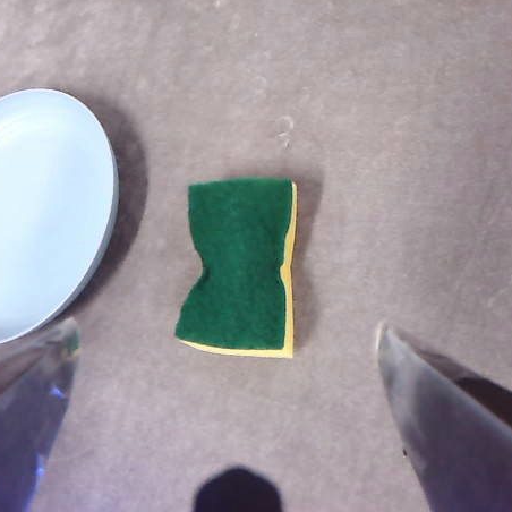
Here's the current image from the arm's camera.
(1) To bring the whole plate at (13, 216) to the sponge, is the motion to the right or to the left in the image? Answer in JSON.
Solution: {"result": "right"}
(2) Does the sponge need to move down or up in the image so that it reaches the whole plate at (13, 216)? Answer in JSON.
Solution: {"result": "up"}
